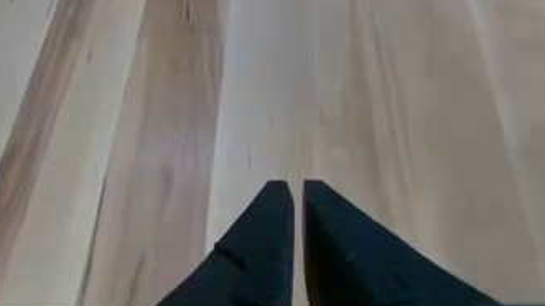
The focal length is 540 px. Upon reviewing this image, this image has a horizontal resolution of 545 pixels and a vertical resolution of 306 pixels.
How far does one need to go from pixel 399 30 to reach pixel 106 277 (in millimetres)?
191

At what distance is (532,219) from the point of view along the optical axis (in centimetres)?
23.5

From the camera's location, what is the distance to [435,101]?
0.863 feet

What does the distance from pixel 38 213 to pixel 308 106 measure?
0.413 feet

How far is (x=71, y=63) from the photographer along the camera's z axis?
248 mm

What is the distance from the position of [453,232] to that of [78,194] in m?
0.15

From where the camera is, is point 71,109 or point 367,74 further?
point 367,74

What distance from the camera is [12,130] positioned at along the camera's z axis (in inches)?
8.89

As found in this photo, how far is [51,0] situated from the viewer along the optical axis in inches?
10.51

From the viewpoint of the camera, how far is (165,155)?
9.02 inches

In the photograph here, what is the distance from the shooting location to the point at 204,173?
227 millimetres

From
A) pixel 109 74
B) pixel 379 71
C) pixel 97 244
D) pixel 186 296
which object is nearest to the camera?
pixel 186 296

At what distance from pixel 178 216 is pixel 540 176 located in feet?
0.53

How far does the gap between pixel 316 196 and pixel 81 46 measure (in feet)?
0.64

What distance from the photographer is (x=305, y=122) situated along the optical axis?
0.25m

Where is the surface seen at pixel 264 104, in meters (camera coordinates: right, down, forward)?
(-0.004, -0.023, 0.250)

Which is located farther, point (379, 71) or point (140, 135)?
point (379, 71)

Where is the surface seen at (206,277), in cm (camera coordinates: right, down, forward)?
(-0.8, 1.5, 6.8)

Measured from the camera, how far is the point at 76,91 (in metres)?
0.24

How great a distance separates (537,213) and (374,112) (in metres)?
0.08

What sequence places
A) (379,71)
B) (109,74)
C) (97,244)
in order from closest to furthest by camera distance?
(97,244), (109,74), (379,71)

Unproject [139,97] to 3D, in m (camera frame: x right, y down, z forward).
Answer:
(-0.061, -0.025, 0.242)
